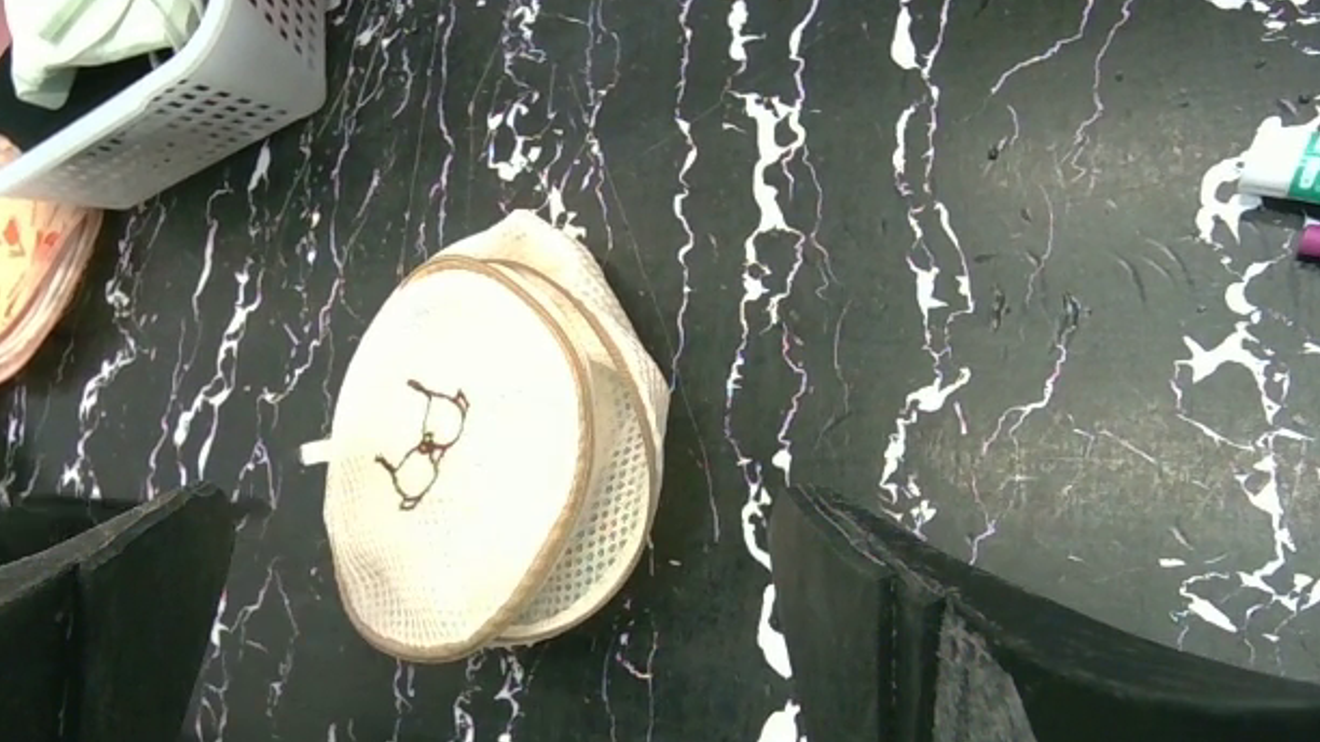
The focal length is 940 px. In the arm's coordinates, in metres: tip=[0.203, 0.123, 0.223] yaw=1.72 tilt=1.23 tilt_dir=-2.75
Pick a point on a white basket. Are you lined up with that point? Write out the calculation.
White basket: at (240, 83)
Spot straight below the gripper: (865, 584)
Offset right in the picture ≈ -0.269 m
Offset up in the picture ≈ 0.264 m
Picture right, in the arm's axes = (cos(yaw), sin(yaw)) = (cos(1.72), sin(1.72)) = (-0.149, 0.989)
Picture up, in the arm's axes = (-sin(yaw), cos(yaw)) = (-0.989, -0.149)
Move = offset right * picture right + offset up * picture up = -0.269 * (-0.149, 0.989) + 0.264 * (-0.989, -0.149) = (-0.221, -0.305) m
New position = tip + move = (0.203, 0.123) + (-0.221, -0.305) = (-0.018, -0.182) m
Distance to move = sqrt((-0.221)^2 + (-0.305)^2) = 0.377 m
Lined up (within 0.02 m)? 0.377 >= 0.02, so no
